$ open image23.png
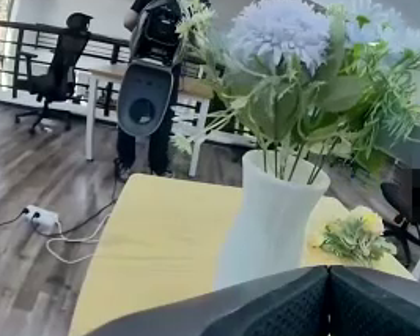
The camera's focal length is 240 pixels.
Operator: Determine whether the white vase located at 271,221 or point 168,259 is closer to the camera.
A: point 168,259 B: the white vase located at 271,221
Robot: B
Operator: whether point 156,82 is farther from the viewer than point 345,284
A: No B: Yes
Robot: B
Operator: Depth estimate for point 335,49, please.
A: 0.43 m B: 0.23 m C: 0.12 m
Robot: C
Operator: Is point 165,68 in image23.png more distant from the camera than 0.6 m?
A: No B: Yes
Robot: B
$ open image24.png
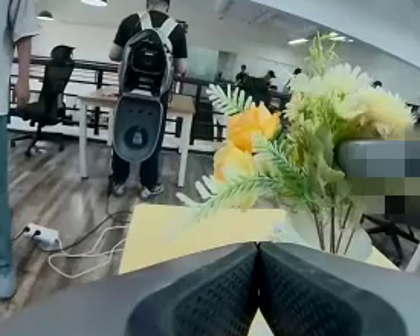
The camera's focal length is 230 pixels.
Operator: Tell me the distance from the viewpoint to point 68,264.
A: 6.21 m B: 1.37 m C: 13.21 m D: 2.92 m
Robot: B
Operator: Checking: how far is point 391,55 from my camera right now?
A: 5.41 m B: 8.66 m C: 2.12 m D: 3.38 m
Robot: D
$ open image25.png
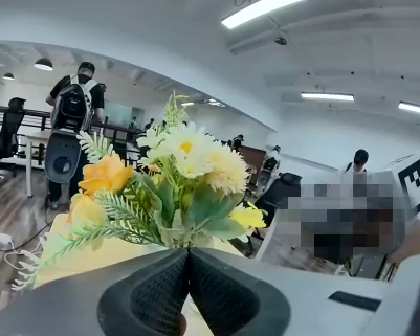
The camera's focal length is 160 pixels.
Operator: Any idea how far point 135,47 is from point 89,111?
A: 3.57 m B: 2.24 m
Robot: B
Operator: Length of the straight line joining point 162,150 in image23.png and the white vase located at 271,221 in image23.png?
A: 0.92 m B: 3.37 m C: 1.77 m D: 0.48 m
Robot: C
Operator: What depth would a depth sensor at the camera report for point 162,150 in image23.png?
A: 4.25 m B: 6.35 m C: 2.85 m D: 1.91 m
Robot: D
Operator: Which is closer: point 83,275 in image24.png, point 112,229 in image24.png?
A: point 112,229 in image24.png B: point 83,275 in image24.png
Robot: B
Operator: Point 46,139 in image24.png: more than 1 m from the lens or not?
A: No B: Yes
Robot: B
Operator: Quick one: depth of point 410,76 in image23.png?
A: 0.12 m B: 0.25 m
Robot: A
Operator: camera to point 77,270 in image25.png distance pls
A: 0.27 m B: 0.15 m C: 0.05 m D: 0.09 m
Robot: A
